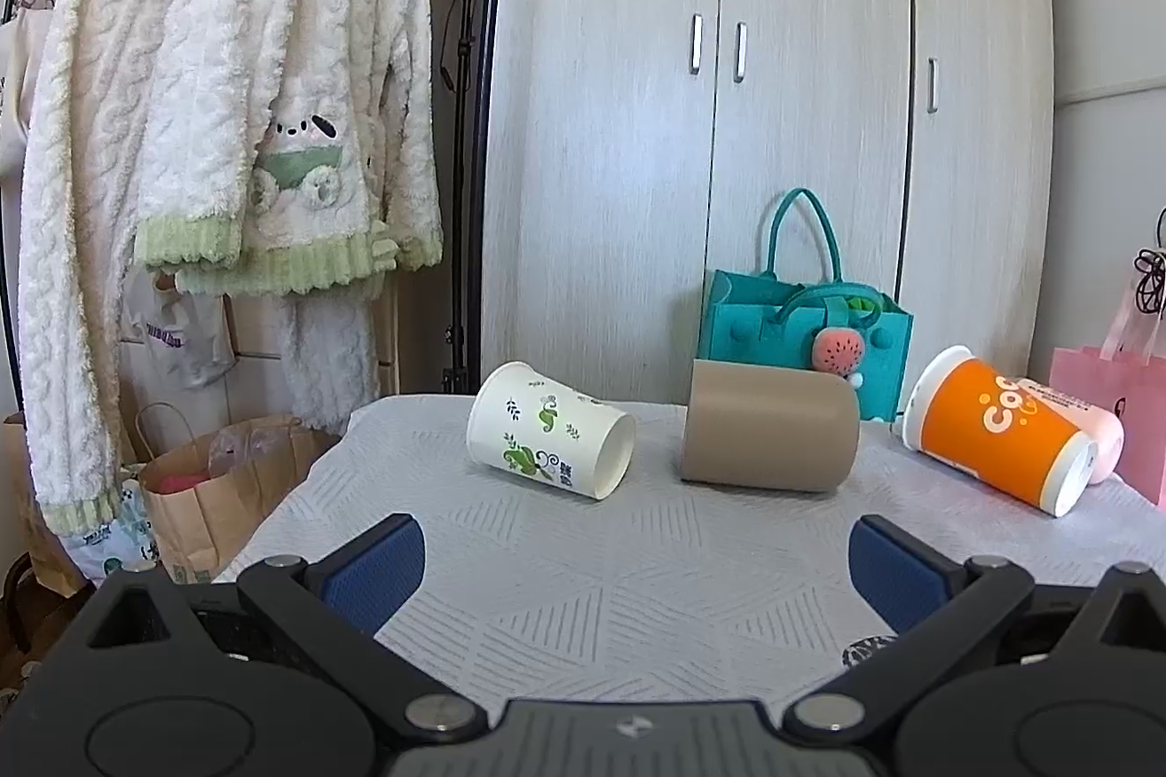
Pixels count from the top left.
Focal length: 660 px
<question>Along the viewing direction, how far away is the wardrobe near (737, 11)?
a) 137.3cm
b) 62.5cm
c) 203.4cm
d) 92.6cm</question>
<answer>d</answer>
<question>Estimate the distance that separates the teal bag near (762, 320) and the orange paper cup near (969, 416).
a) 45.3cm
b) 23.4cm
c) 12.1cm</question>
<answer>a</answer>
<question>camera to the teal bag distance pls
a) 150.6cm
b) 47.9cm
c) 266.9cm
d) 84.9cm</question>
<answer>d</answer>
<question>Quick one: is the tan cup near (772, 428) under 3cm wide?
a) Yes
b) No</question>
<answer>b</answer>
